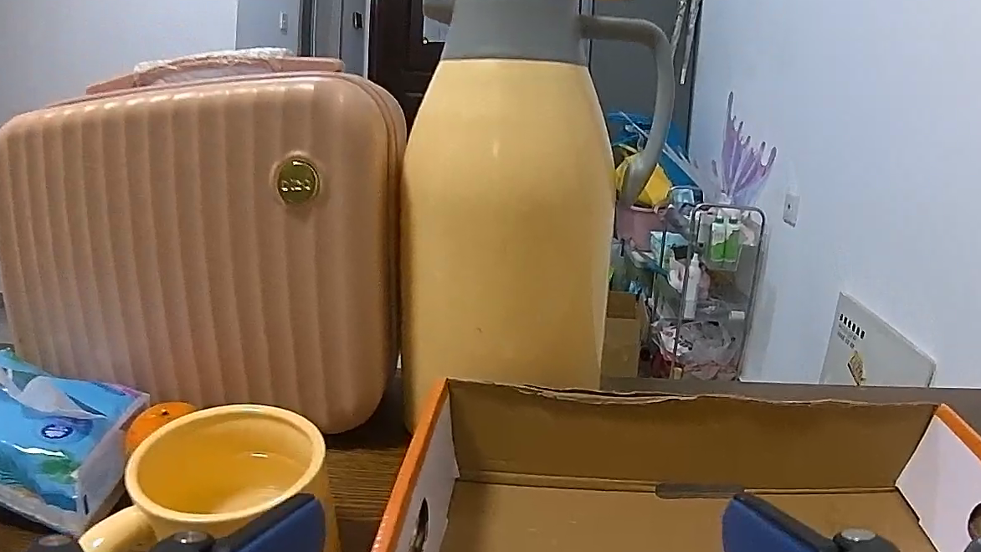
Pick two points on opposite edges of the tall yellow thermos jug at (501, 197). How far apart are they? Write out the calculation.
Actual span: about 13.6 cm
Endpoints: (402, 184), (618, 214)
Apparent span = sqrt((618 - 402)^2 + (214 - 184)^2) = 218 px
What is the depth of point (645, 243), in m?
2.471
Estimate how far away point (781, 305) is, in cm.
176.3
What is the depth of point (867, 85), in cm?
123.0
